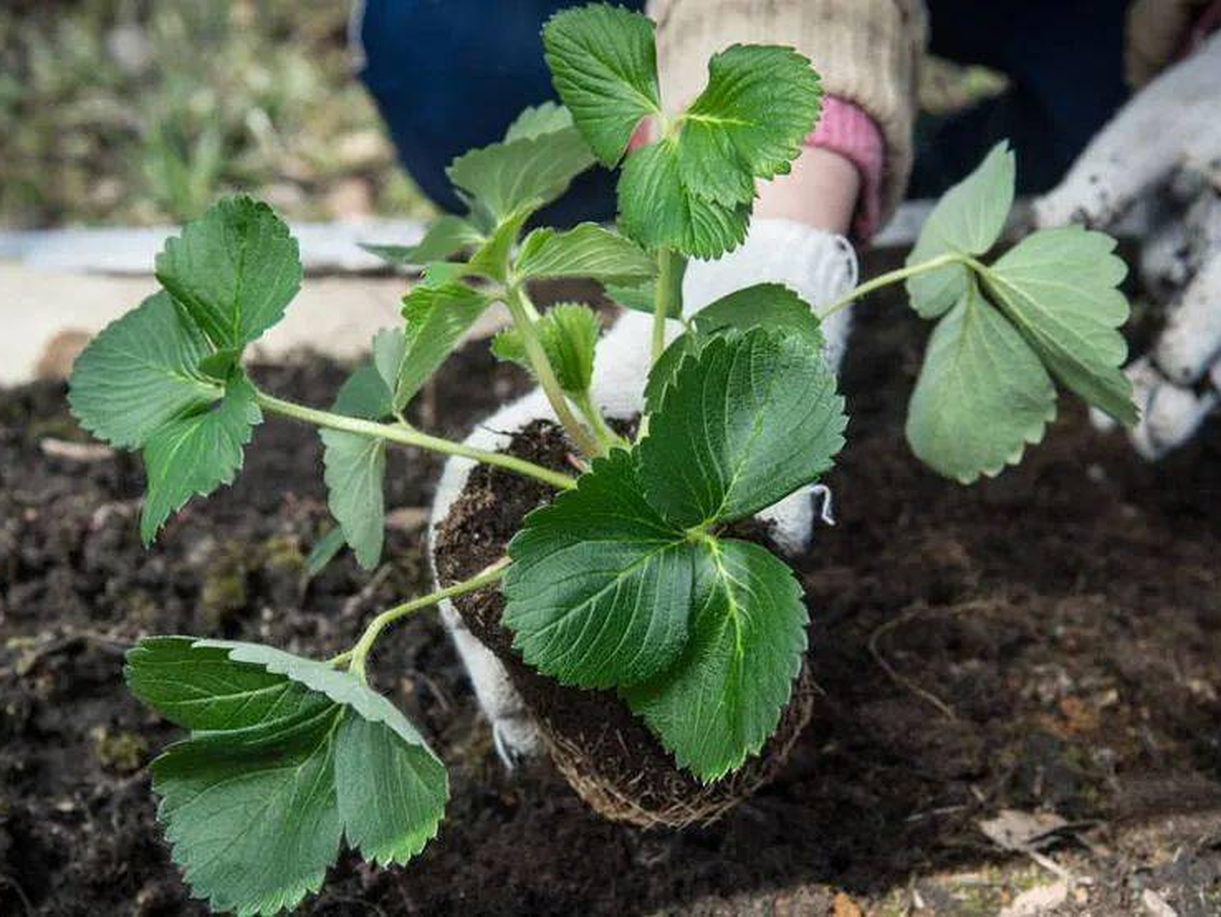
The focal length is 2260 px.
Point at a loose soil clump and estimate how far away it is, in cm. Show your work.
Location: (576, 712)
Opposite edges: (460, 494), (695, 821)
Apparent span = √((695 - 460)² + (821 - 494)²) = 403 px
True span ≈ 11.4 cm
Distance from the camera = focal length · true span / apparent span = 2260 · 11.4 / 403 = 63.9 cm
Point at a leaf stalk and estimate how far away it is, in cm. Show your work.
Location: (411, 437)
Opposite edges: (255, 398), (573, 480)
Apparent span = √((573 - 255)² + (480 - 398)²) = 328 px
True span ≈ 8.7 cm
Distance from the camera = focal length · true span / apparent span = 2260 · 8.7 / 328 = 59.9 cm
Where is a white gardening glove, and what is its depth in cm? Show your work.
Location: (624, 398)
Opposite edges: (460, 656), (808, 229)
Apparent span = √((808 - 460)² + (656 - 229)²) = 551 px
True span ≈ 17.3 cm
Distance from the camera = focal length · true span / apparent span = 2260 · 17.3 / 551 = 71.0 cm
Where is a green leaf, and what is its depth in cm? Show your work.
Location: (316, 681)
Opposite edges: (144, 641), (422, 737)
Apparent span = √((422 - 144)² + (737 - 641)²) = 294 px
True span ≈ 7.2 cm
Distance from the camera = focal length · true span / apparent span = 2260 · 7.2 / 294 = 55.3 cm
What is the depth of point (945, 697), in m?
0.74
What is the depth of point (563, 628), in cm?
55.6
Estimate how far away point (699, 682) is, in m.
0.57
